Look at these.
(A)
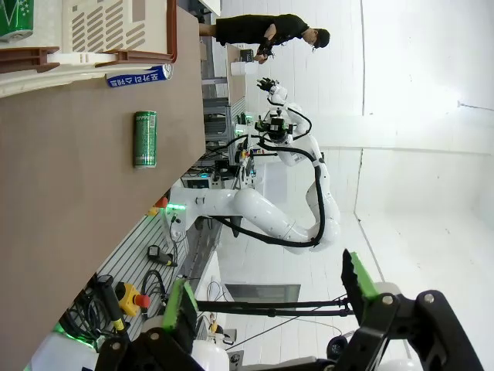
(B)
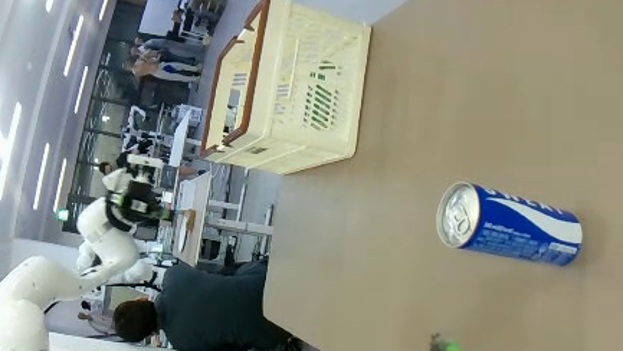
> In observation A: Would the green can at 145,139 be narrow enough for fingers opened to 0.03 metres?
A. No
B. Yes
A
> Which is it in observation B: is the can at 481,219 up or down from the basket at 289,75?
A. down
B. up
A
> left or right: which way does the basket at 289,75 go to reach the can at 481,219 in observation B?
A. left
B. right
B
